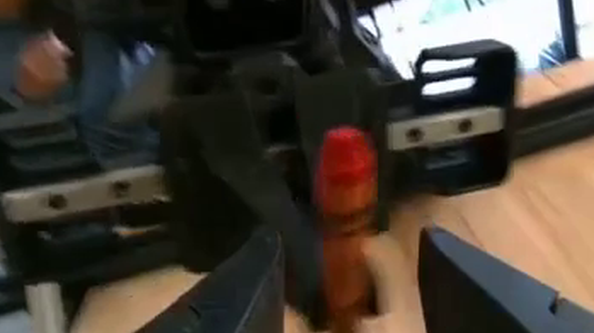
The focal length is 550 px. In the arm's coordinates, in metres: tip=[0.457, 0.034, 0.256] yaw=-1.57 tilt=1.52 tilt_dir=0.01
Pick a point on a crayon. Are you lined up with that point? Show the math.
Crayon: at (344, 218)
Where the gripper would land if lowered vertically: (360, 250)
Offset right in the image ≈ 0.000 m
Offset up in the image ≈ -0.005 m (measured parallel to the ground, though from here the point appears above the landing spot)
Image right, in the arm's axes = (cos(yaw), sin(yaw)) = (cos(-1.57), sin(-1.57)) = (0.001, -1.000)
Image up, in the arm's axes = (-sin(yaw), cos(yaw)) = (1.000, 0.001)
Move = offset right × image right + offset up × image up = 0.000 × (0.001, -1.000) + (-0.005) × (1.000, 0.001) = (-0.005, 0.000) m
Goal = tip + move = (0.457, 0.034) + (-0.005, 0.000) = (0.452, 0.034) m
Length of the move = √((-0.005)² + 0.000²) = 0.005 m
Lined up (within 0.02 m)? 0.005 < 0.02, so yes
